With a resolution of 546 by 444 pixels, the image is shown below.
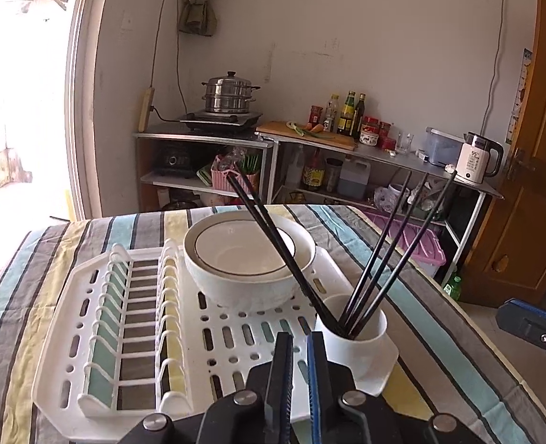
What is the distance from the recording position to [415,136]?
1503 mm

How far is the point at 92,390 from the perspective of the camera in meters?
0.206

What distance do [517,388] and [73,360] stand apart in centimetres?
54.6

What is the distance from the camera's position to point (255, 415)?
69mm

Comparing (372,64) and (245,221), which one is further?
(372,64)

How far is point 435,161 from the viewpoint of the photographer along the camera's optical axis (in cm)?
134.8

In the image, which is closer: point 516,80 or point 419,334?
point 419,334

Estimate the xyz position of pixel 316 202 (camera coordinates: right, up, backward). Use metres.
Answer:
(0.256, 0.119, -1.705)

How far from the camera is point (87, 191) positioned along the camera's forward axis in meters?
1.220

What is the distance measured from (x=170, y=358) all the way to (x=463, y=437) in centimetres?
27.7

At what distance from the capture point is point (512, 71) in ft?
3.780

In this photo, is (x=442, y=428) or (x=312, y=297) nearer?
(x=442, y=428)

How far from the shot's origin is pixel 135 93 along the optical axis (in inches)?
49.31

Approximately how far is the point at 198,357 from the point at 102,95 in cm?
127.1

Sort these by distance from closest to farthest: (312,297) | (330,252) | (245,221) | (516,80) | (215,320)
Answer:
(312,297) < (215,320) < (245,221) < (330,252) < (516,80)

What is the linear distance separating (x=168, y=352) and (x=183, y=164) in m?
1.373

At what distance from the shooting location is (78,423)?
170mm

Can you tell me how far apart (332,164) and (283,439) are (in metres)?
1.595

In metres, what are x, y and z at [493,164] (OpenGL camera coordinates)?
(1.018, 0.317, -1.073)

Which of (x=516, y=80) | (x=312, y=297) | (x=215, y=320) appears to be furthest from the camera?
(x=516, y=80)

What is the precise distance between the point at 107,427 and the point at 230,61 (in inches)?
71.08

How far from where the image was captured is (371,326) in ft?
0.874

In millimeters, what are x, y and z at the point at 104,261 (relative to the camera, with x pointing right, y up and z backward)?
(-255, -50, -387)
